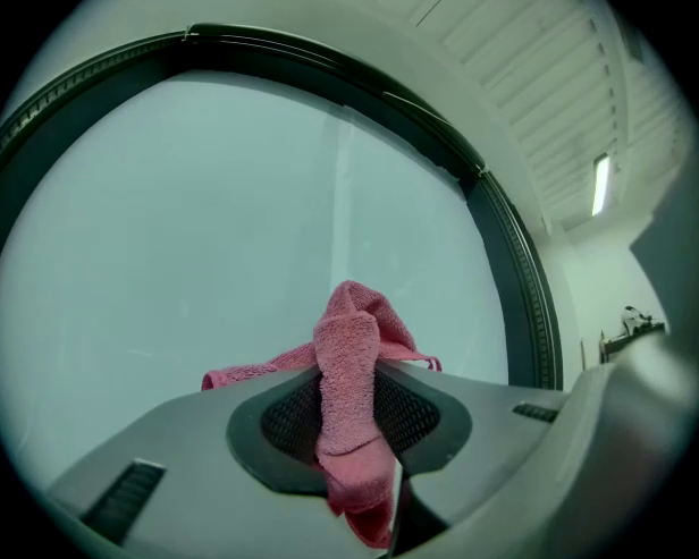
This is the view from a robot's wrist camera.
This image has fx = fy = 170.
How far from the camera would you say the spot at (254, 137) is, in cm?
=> ~14.7 cm.
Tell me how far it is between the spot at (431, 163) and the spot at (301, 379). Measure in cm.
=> ~56.6 cm.
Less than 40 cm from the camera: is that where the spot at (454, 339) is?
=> Yes.
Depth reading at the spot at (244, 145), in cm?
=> ~13.7 cm.
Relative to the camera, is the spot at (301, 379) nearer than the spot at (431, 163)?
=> Yes.
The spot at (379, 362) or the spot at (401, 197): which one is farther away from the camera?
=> The spot at (401, 197).
